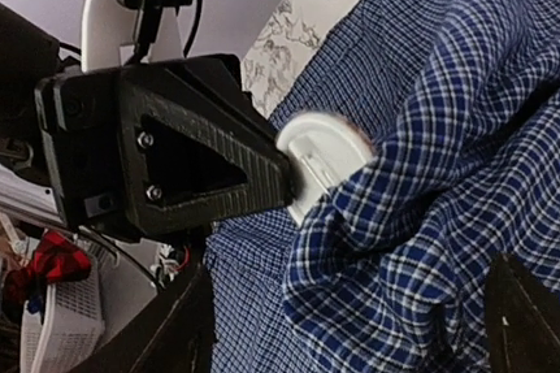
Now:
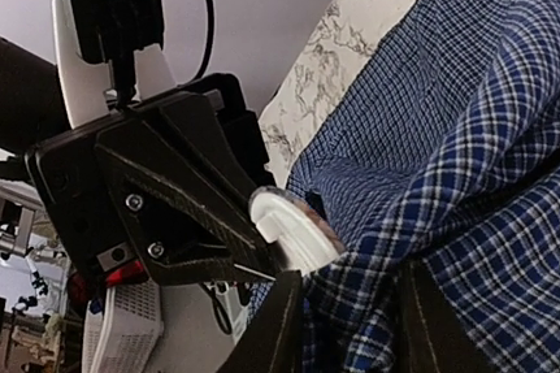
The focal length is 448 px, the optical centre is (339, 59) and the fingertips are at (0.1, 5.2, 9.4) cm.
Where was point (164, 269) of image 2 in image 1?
[159, 212]
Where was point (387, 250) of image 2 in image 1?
[405, 156]
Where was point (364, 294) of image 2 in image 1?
[387, 196]
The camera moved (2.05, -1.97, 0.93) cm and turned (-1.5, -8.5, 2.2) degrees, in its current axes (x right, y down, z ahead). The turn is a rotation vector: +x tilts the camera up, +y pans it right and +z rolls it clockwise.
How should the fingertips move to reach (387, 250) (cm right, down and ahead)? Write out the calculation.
Match in image 1: (405, 156)
Lens distortion: too large to triangulate
Estimated depth ≈ 8.8 cm
Right of the camera ≈ 1.0 cm
Down from the camera ≈ 4.0 cm
From the fingertips = (right, down, depth) - fingertips = (1.0, 4.0, 8.8) - (0.1, 5.2, 9.4) = (0.9, -1.2, -0.6) cm
Would the fingertips close on that exact spot? maybe
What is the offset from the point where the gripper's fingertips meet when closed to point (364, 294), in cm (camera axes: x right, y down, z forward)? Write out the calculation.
Match in image 1: (387, 196)
Lens distortion: too large to triangulate
Estimated depth ≈ 8.5 cm
Right of the camera ≈ 0.5 cm
Down from the camera ≈ 4.9 cm
From the fingertips = (right, down, depth) - fingertips = (0.5, 4.9, 8.5) - (0.1, 5.2, 9.4) = (0.4, -0.3, -0.9) cm
Would the fingertips close on that exact spot? yes
